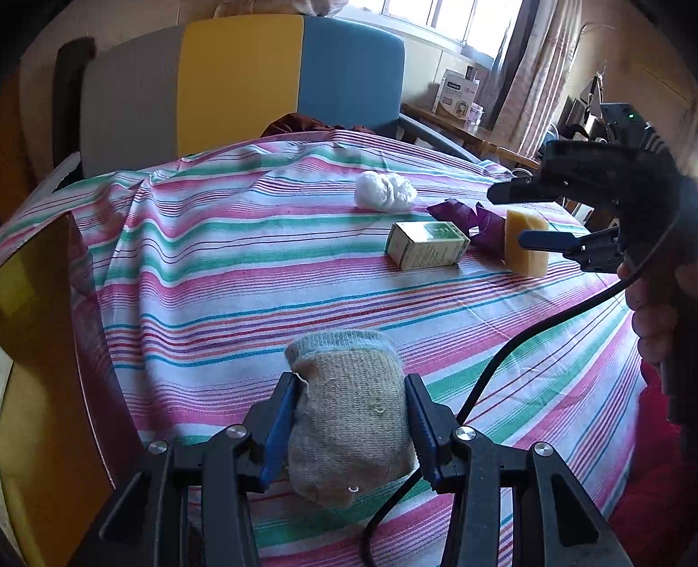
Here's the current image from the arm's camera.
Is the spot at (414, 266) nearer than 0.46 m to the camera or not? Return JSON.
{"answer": true}
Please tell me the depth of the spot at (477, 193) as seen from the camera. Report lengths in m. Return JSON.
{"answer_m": 0.416}
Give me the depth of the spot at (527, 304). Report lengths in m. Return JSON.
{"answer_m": 0.235}
